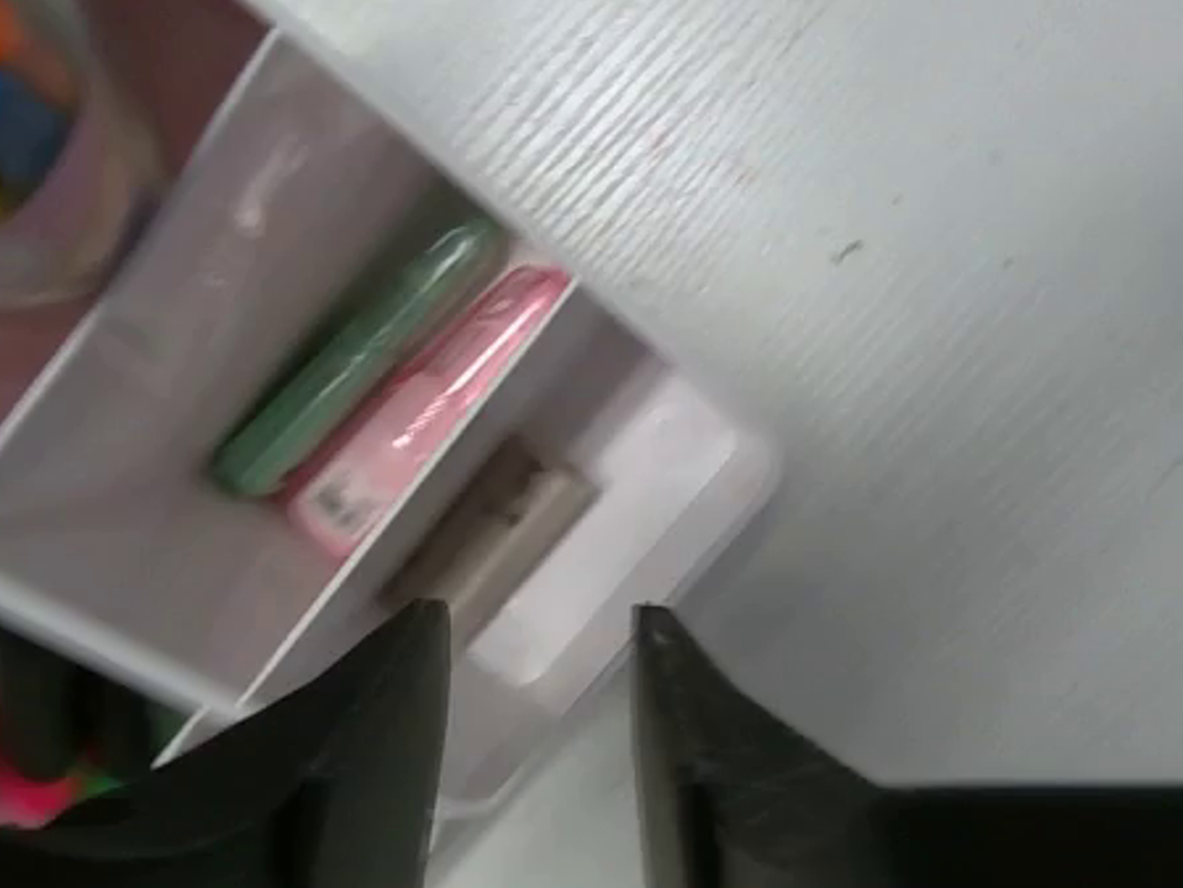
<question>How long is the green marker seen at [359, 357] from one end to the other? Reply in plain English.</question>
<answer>Estimated 84 millimetres.</answer>
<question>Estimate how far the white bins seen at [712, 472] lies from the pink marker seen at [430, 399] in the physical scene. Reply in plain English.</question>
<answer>Approximately 70 millimetres.</answer>
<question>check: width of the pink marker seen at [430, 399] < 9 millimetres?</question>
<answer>no</answer>
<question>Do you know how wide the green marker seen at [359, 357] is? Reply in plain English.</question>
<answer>That'd be about 14 millimetres.</answer>
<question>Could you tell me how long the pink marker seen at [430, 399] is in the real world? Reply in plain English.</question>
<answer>Somewhere around 86 millimetres.</answer>
